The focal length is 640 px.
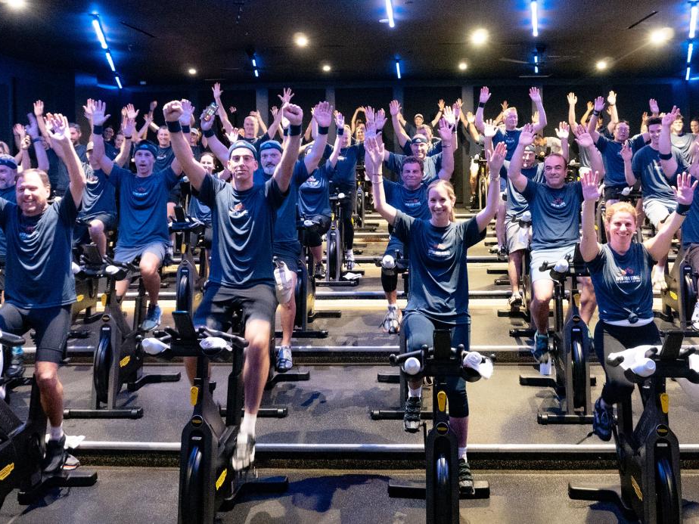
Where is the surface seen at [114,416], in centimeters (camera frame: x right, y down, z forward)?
(-148, 97, 400)

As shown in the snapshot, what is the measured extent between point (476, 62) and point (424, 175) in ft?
25.5

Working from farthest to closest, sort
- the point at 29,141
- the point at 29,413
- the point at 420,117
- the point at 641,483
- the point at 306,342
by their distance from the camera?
the point at 420,117
the point at 29,141
the point at 306,342
the point at 29,413
the point at 641,483

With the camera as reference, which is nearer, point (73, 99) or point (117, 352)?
point (117, 352)

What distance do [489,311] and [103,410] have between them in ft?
11.9

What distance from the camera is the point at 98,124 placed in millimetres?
5084

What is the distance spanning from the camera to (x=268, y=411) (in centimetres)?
402

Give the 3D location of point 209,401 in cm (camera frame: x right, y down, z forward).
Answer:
(-62, 62, 281)

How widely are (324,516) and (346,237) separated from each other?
181 inches

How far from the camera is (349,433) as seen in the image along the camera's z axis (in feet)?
12.2

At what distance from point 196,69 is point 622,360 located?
41.5ft

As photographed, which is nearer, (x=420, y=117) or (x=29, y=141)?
(x=29, y=141)

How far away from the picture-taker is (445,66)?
45.0ft

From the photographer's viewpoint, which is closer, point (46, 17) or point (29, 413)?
point (29, 413)

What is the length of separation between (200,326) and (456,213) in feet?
34.6

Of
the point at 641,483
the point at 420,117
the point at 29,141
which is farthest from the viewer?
the point at 420,117

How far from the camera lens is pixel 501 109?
52.8 feet

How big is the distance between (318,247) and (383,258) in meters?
2.41

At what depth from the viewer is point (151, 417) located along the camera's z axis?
4011mm

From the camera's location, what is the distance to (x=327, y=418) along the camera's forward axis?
3.98m

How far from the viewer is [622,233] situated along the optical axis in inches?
133

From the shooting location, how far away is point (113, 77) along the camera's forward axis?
14384 mm

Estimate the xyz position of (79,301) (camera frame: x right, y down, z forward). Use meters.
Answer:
(-2.34, 0.34, 5.50)
